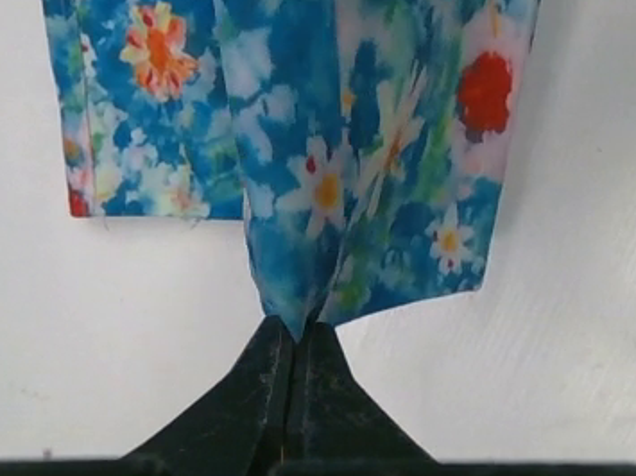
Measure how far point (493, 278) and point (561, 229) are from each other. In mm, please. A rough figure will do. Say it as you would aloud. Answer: thirty-four millimetres
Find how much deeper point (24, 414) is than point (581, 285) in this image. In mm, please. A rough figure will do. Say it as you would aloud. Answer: ninety-nine millimetres
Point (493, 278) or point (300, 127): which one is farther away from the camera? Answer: point (493, 278)
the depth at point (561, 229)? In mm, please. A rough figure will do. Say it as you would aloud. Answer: two hundred eighty-two millimetres
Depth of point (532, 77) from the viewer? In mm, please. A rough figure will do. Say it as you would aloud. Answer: two hundred seventy-five millimetres
